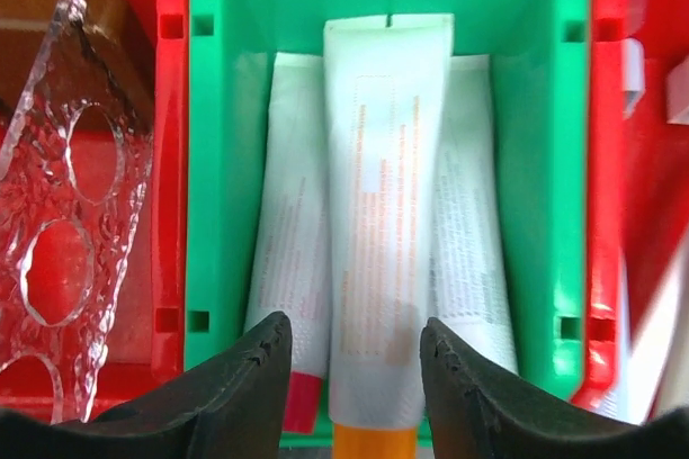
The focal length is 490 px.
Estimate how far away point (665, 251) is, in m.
0.212
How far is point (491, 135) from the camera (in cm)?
19.9
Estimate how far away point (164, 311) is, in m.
0.146
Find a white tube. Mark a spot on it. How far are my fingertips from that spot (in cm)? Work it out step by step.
Where the fingertips would meet: pixel (353, 327), depth: about 14.9 cm
White tube: pixel (385, 61), depth: about 17.7 cm
Forward = object depth - fingertip depth = 17.7 - 14.9 = 2.8 cm
Right of the fingertips: about 1.1 cm
Down from the fingertips: about -9.4 cm
Distance = sqrt(forward^2 + right^2 + down^2) = sqrt(2.8^2 + 1.1^2 + (-9.4)^2) = 9.9 cm
